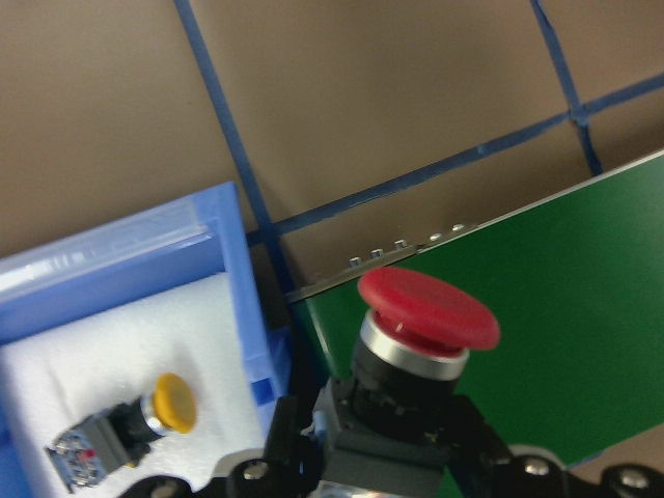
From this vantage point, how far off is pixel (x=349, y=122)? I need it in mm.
roughly 337mm

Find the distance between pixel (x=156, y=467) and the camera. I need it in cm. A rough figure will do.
roughly 32cm

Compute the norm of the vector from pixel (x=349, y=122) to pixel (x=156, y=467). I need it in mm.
roughly 267mm

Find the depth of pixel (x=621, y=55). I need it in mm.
roughly 350mm

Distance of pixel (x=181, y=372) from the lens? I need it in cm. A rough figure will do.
roughly 32cm

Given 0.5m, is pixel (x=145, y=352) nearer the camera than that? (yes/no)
yes

